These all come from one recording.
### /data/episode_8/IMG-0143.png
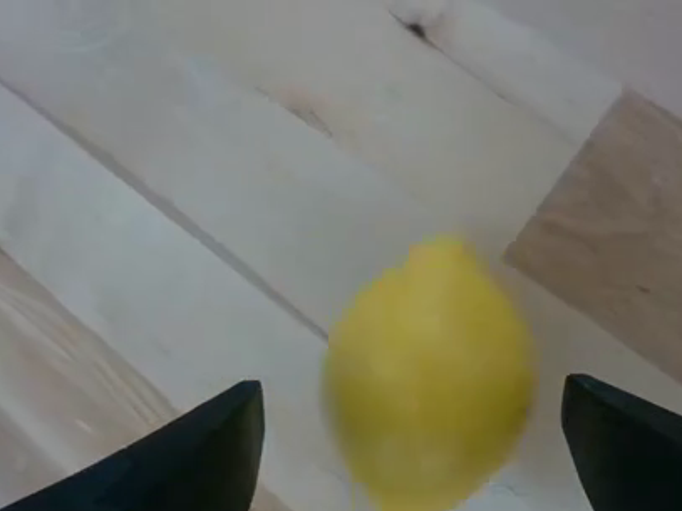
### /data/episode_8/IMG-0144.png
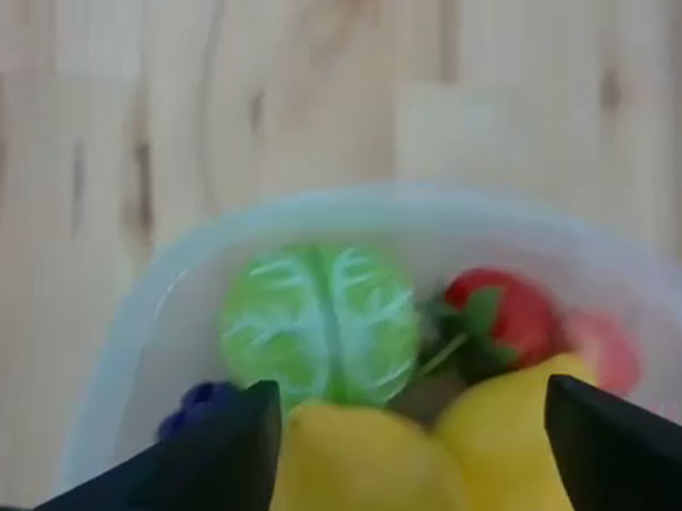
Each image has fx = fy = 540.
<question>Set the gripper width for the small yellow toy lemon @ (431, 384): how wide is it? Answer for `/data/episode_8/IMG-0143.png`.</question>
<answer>Around 5.0 centimeters.</answer>
